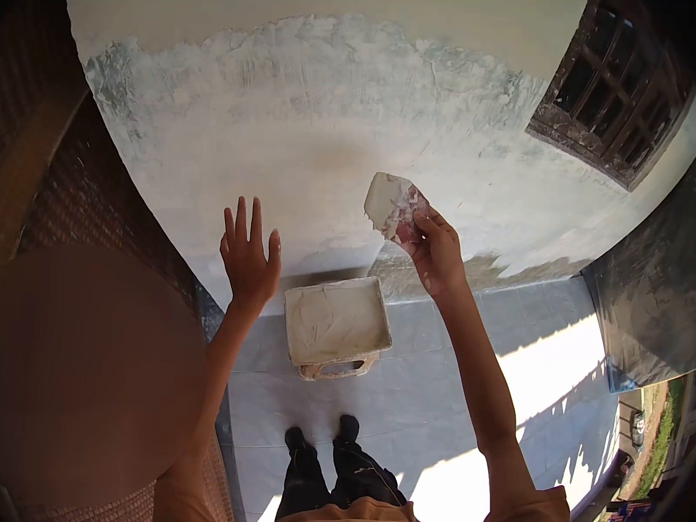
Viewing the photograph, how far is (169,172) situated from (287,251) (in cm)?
45.1

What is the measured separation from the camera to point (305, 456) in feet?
3.32

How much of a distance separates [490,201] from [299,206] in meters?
0.59

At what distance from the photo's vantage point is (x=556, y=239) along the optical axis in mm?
1043

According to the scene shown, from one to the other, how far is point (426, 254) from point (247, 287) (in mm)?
265

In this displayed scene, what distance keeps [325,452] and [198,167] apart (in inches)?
50.14

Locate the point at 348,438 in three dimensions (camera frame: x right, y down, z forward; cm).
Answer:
(2.0, 84.7, 107.2)

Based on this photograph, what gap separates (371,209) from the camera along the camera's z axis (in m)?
0.34

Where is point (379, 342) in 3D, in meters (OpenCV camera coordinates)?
(0.117, 0.291, 0.925)

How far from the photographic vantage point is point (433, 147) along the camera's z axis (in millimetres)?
543

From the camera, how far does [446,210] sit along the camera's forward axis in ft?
2.58

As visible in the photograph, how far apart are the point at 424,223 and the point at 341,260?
65.8 centimetres

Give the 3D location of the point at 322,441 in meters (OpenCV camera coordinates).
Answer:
(-0.110, 0.890, 1.095)

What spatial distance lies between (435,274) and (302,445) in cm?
118.4

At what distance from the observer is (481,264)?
1.22m

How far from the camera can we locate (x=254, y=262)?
1.258ft

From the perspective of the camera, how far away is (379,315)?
0.97 meters

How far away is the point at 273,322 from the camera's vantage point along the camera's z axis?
1319mm
